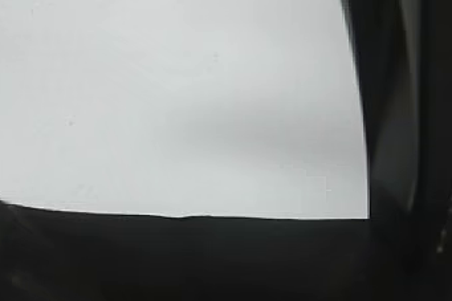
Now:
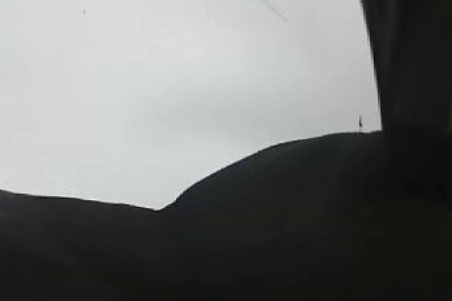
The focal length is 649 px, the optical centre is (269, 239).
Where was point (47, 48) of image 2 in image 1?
[62, 3]
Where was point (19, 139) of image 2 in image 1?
[27, 104]
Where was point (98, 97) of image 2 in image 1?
[117, 59]
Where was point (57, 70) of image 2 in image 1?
[72, 28]
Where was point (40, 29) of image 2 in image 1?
out of view
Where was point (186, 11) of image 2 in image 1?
out of view
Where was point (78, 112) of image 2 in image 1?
[94, 74]
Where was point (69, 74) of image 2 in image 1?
[85, 33]
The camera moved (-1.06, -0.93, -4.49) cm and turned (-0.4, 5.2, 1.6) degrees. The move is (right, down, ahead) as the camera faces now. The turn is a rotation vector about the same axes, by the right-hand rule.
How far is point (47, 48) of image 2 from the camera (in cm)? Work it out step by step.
Same point in image 1: (62, 3)
Lens distortion: small
With the camera's turn undone = (62, 3) rotated by (0.4, -5.2, -1.6) degrees = (-13, -3)
Disparity in x = -13 - 47 = -60 px
Pixels from centre = -13 - 269 = -282 px
Depth = (focal length * move right - pixels from centre * move ahead) / disparity = (649 * (-1.06) - (-282) * (-4.49)) / (-60) = (-687.94 - 1266.18) / (-60) = -1954.12 / (-60) = 32.6 cm
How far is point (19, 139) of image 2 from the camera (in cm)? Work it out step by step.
Same point in image 1: (27, 104)
Lens distortion: small
With the camera's turn undone = (27, 104) rotated by (0.4, -5.2, -1.6) degrees = (-47, 102)
Disparity in x = -47 - 19 = -66 px
Pixels from centre = -47 - 269 = -316 px
Depth = (focal length * move right - pixels from centre * move ahead) / disparity = (649 * (-1.06) - (-316) * (-4.49)) / (-66) = (-687.94 - 1418.84) / (-66) = -2106.78 / (-66) = 31.9 cm
